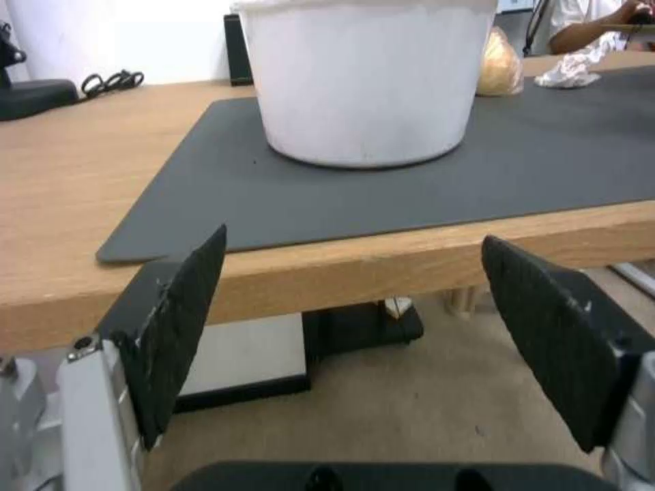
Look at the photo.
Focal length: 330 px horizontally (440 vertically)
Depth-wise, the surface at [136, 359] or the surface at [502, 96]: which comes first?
the surface at [136, 359]
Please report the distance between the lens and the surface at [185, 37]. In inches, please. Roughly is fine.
about 28 inches
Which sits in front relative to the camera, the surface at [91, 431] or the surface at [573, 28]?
the surface at [91, 431]
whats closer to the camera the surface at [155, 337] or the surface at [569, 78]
the surface at [155, 337]
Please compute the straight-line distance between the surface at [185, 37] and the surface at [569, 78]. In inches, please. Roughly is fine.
about 28 inches
